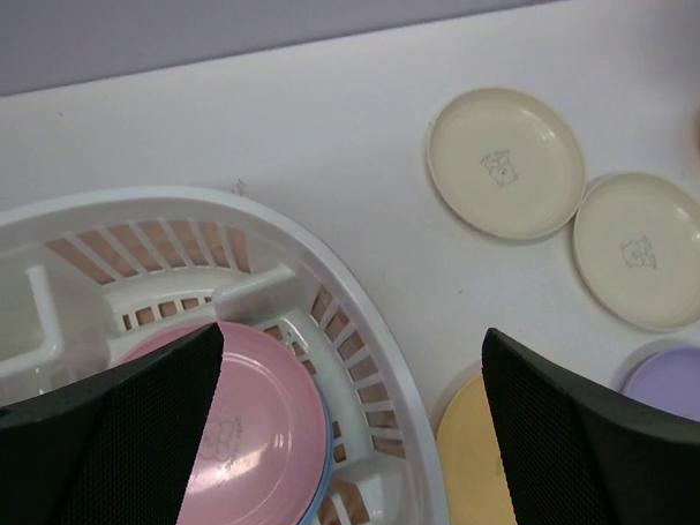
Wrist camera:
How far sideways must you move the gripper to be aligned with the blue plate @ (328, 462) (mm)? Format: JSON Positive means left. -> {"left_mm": 27}
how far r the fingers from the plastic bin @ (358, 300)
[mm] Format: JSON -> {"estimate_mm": 167}
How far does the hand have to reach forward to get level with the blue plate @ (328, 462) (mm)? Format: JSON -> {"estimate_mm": 40}
